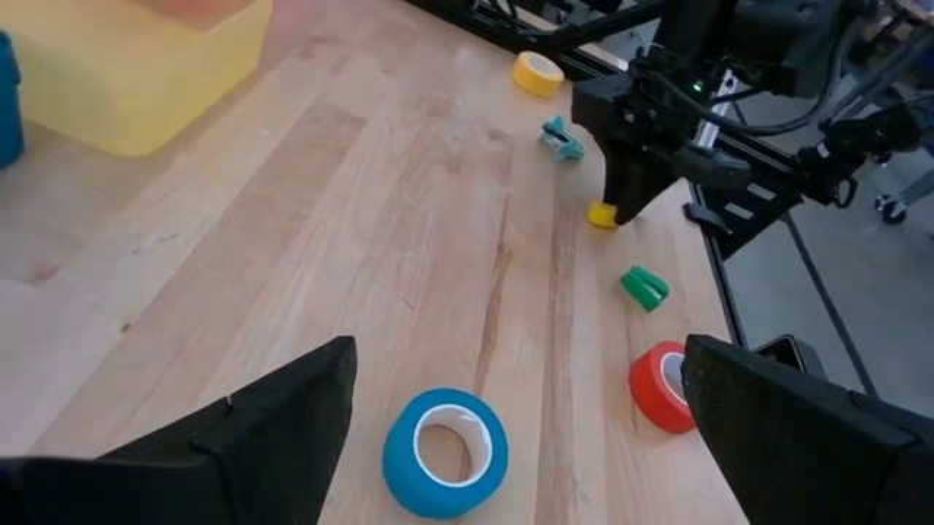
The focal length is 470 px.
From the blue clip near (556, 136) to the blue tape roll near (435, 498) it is 0.392 metres.
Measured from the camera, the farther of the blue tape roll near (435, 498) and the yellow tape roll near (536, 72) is the yellow tape roll.
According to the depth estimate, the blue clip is 0.504 metres from the camera.
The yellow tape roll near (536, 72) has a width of 0.060 metres.
